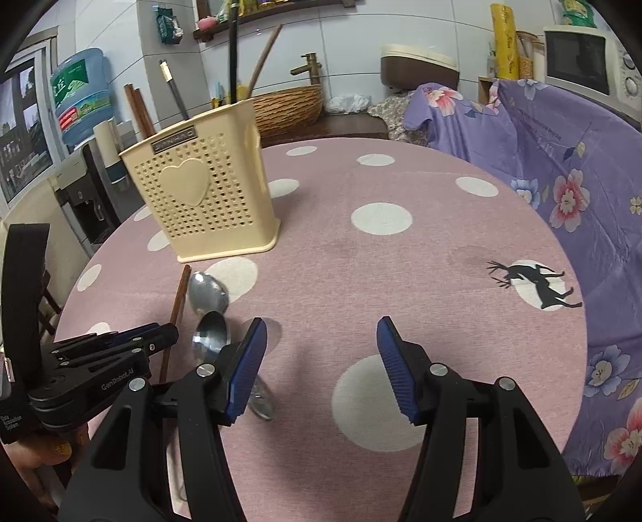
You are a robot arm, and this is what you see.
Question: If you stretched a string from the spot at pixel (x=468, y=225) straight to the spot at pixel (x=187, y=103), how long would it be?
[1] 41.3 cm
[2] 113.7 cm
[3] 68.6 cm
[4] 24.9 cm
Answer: 2

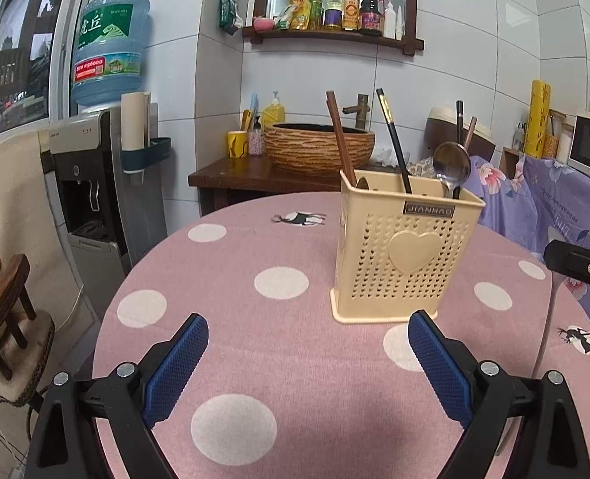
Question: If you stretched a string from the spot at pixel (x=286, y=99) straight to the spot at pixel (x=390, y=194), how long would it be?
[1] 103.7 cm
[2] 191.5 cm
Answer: 1

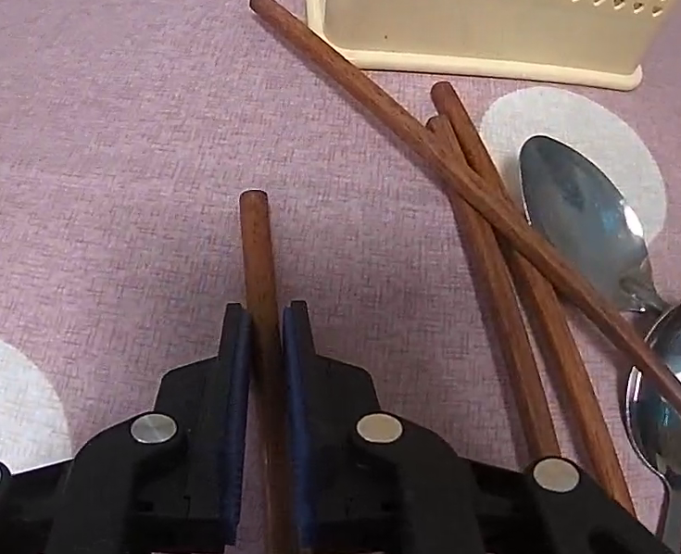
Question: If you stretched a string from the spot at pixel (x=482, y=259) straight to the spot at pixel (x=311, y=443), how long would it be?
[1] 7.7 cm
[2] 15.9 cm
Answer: 1

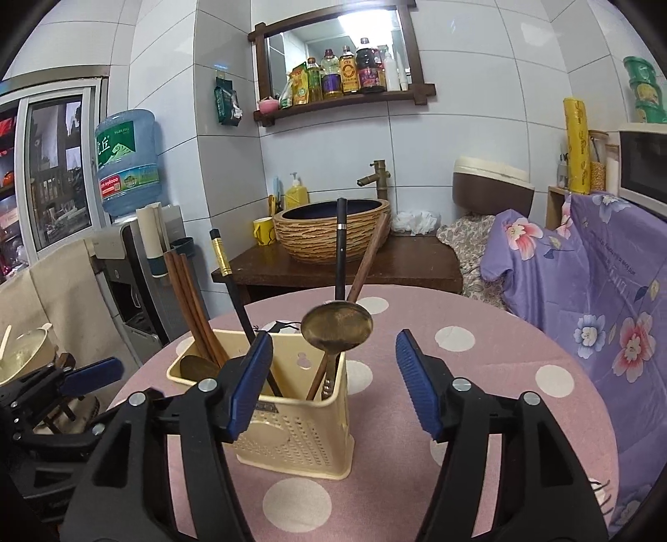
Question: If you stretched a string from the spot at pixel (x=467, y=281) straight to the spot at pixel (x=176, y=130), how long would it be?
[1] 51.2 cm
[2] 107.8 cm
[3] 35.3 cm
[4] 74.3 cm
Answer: 2

